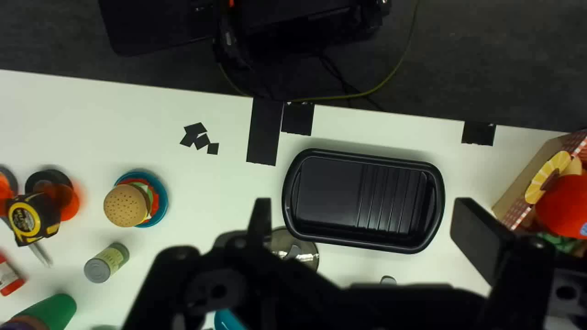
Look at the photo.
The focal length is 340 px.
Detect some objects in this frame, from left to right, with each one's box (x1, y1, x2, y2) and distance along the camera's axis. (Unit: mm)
- yellow tape measure: [6, 192, 60, 246]; 494 mm
- black tape: [25, 169, 73, 193]; 574 mm
- red fruit: [35, 183, 79, 222]; 566 mm
- small green can: [84, 242, 129, 283]; 546 mm
- blue plate: [115, 171, 168, 228]; 566 mm
- black tape: [194, 134, 210, 150]; 558 mm
- black tape: [246, 98, 284, 166]; 543 mm
- black tape: [281, 103, 314, 136]; 542 mm
- black rectangular tray: [282, 149, 444, 253]; 559 mm
- black tape: [461, 121, 496, 146]; 535 mm
- cardboard box: [492, 130, 587, 231]; 506 mm
- red fruit: [536, 175, 587, 239]; 455 mm

